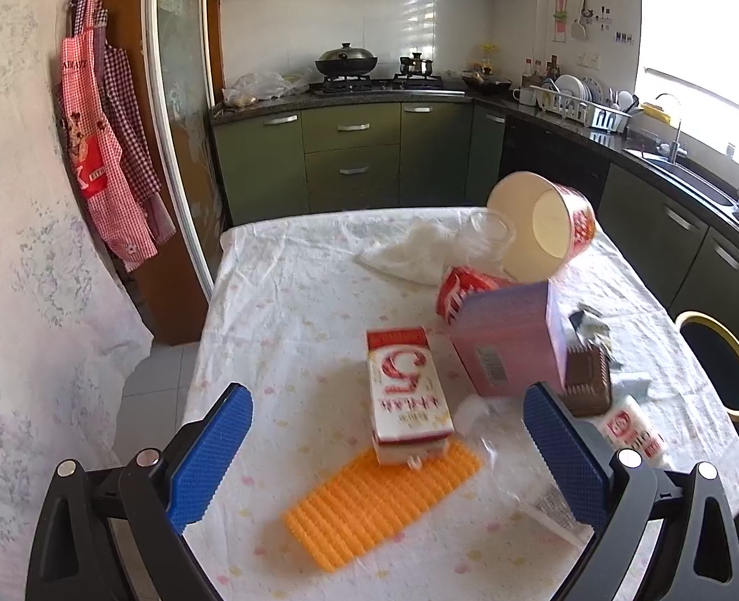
From where the picture was taken, point (175, 258) is about 97.5 cm away.
Measured in 3D, the distance from point (176, 290) to point (175, 258) is 13.8 cm.
Of point (247, 30) and point (122, 165), the one with the larger depth is point (247, 30).
From the viewpoint of this photo, point (617, 344) is 30.6 cm away.
Judging by eye, point (379, 174) is 155.5 cm from the camera.
